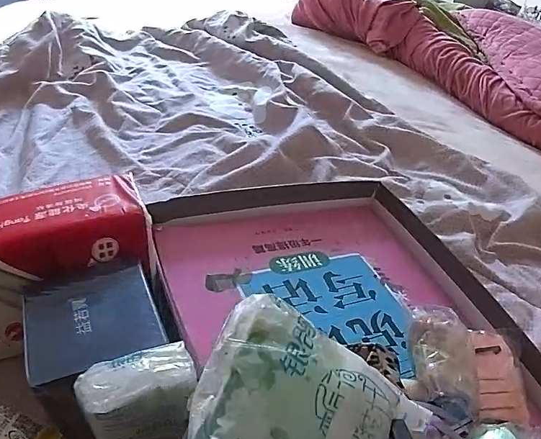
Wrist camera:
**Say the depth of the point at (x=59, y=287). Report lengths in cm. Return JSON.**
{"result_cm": 22.7}

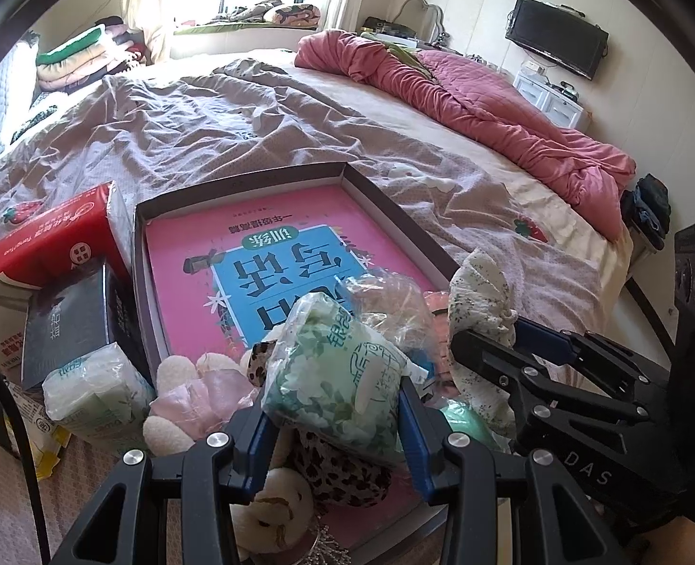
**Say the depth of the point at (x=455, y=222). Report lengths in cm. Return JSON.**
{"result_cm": 33.8}

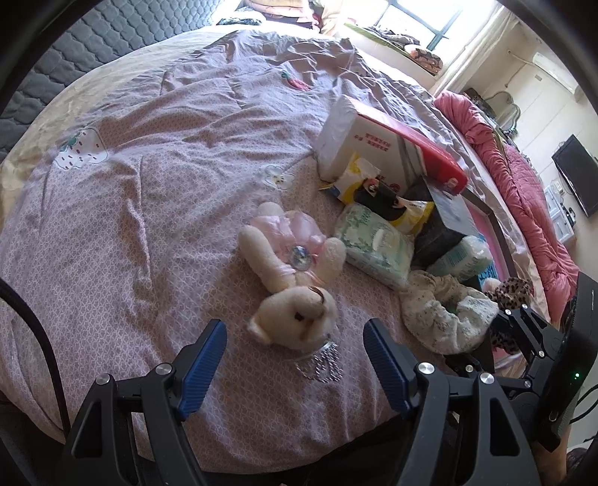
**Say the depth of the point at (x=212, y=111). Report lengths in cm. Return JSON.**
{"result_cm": 21.2}

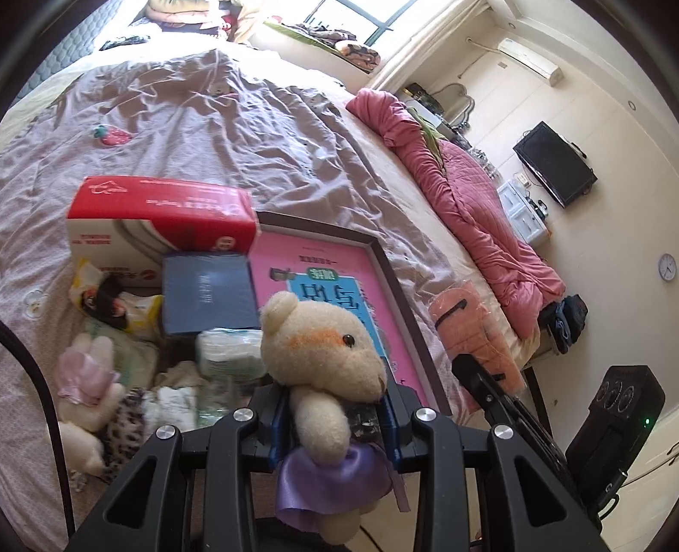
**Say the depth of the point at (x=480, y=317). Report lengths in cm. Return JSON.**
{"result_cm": 16.7}

